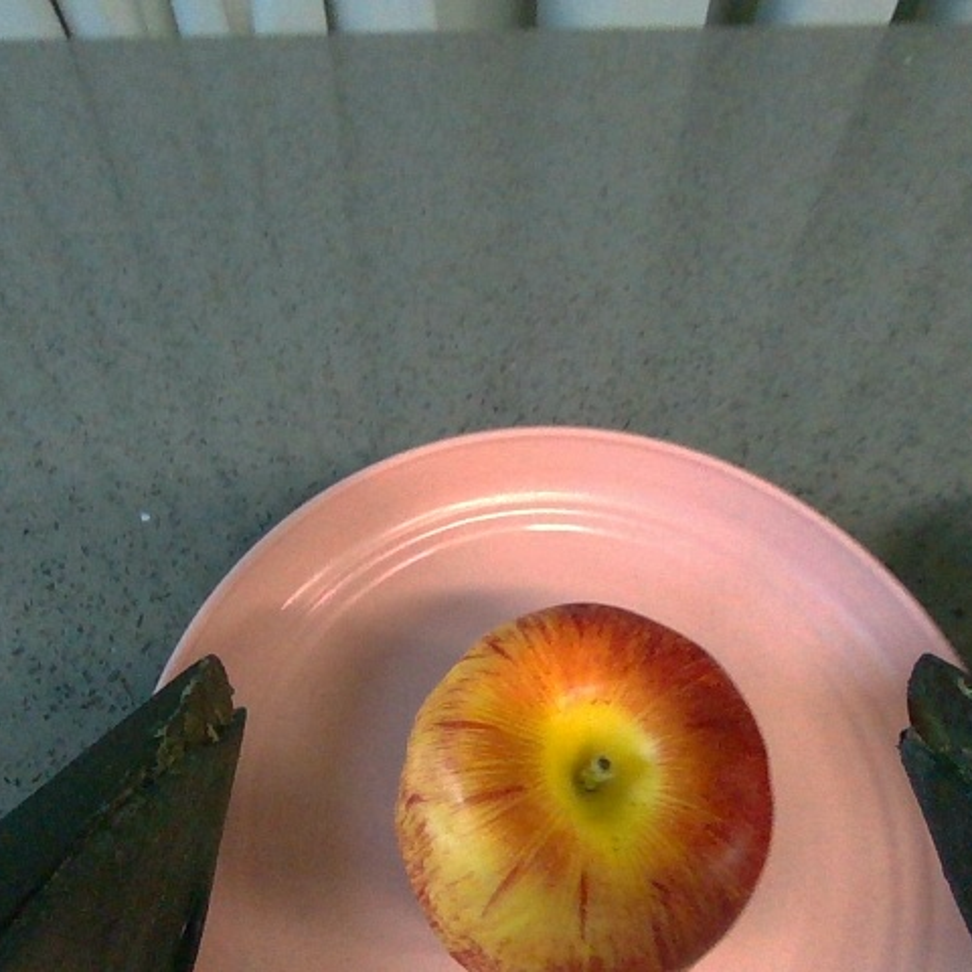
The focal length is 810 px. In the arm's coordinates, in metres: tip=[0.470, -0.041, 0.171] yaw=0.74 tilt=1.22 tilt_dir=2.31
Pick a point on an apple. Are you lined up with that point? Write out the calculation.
Apple: at (588, 804)
Going straight down, the gripper lands at: (526, 782)
Gap right in the image ≈ 0.010 m
Gap up in the image ≈ -0.002 m
Image right, in the arm's axes = (cos(yaw), sin(yaw)) = (cos(0.74), sin(0.74)) = (0.738, 0.674)
Image up, in the arm's axes = (-sin(yaw), cos(yaw)) = (-0.674, 0.738)
Move = gap right · image right + gap up · image up = 0.010 · (0.738, 0.674) + (-0.002) · (-0.674, 0.738) = (0.009, 0.005) m
New position = tip + move = (0.470, -0.041) + (0.009, 0.005) = (0.479, -0.036) m
Length of the move = √(0.009² + 0.005²) = 0.010 m
Lined up (within 0.02 m)? 0.010 < 0.02, so yes
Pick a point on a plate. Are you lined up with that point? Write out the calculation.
Plate: at (345, 616)
Going straight down, the gripper lands at: (526, 782)
Gap right in the image ≈ -0.042 m
Gap up in the image ≈ 0.064 m
Image right, in the arm's axes = (cos(yaw), sin(yaw)) = (cos(0.74), sin(0.74)) = (0.738, 0.674)
Image up, in the arm's axes = (-sin(yaw), cos(yaw)) = (-0.674, 0.738)
Move = gap right · image right + gap up · image up = -0.042 · (0.738, 0.674) + 0.064 · (-0.674, 0.738) = (-0.074, 0.019) m
New position = tip + move = (0.470, -0.041) + (-0.074, 0.019) = (0.396, -0.022) m
Length of the move = √((-0.074)² + 0.019²) = 0.076 m
Lined up (within 0.02 m)? 0.076 ≥ 0.02, so no
